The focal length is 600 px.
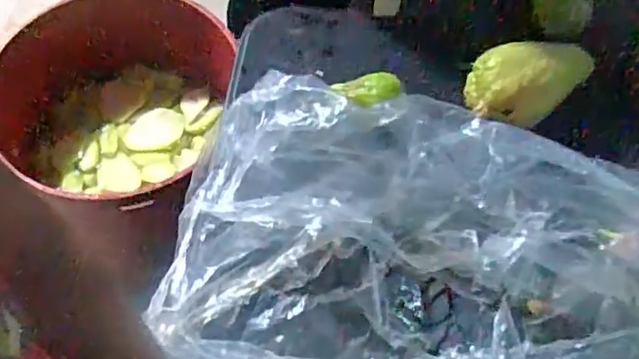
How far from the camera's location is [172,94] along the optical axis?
1.200 metres

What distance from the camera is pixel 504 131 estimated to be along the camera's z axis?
0.663 metres

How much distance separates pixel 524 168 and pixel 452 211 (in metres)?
0.083

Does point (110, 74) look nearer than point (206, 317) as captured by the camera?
No

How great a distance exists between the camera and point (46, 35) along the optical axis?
1.110 m

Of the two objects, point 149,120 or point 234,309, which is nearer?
point 234,309

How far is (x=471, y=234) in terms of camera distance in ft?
2.078

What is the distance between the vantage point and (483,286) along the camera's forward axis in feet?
2.068

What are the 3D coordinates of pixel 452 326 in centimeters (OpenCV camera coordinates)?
(12.6, 14.3, 61.8)

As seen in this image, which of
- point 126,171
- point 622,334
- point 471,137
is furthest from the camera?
point 126,171

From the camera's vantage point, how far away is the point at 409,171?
650 millimetres

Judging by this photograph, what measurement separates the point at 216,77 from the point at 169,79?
0.100 meters

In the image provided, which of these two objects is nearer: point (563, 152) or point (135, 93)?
point (563, 152)

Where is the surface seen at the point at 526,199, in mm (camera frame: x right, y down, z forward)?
(204, 19, 645)

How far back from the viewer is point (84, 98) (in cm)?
115.1

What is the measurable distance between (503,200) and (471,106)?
0.122m

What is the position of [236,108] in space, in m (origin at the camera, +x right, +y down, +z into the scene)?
(-0.095, -0.081, 0.671)

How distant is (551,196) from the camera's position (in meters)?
0.642

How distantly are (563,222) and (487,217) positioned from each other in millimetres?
71

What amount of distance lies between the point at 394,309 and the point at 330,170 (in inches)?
5.96

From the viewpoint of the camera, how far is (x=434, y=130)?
0.659m

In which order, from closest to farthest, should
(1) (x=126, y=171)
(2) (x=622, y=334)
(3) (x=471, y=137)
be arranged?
(2) (x=622, y=334) → (3) (x=471, y=137) → (1) (x=126, y=171)

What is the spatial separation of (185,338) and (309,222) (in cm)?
16.7
